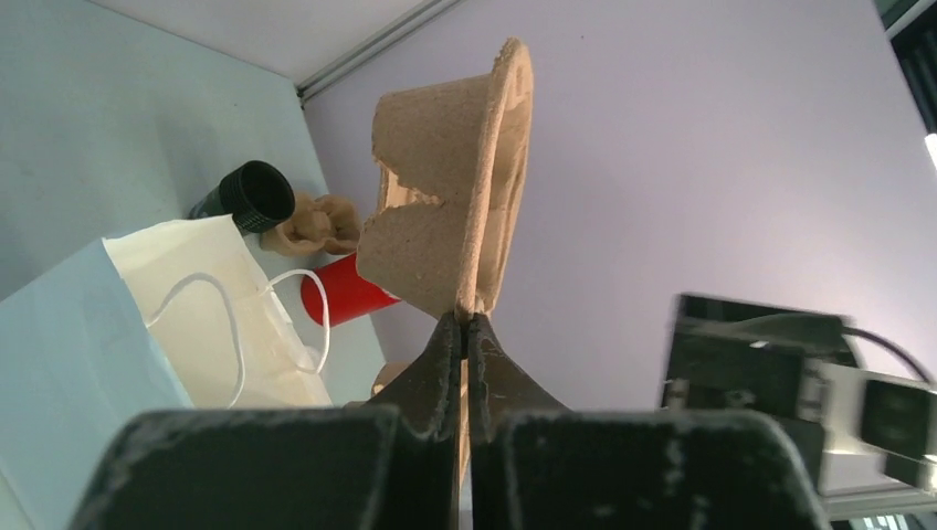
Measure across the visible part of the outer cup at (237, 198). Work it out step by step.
True size ≈ 8.1 cm
Edge pixels: (224, 178), (259, 232)
Size in pixels = √((259 - 224)² + (232 - 178)²) = 64 px
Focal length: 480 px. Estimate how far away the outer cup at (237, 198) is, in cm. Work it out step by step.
Distance from the camera = focal length · true size / size in pixels = 480 · 8.1 / 64 = 60.8 cm
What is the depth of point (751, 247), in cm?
74.3
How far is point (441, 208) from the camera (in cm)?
16.2
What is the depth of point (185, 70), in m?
0.76
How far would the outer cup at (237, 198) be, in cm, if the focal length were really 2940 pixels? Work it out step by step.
Distance from the camera = focal length · true size / size in pixels = 2940 · 8.1 / 64 = 372.1 cm
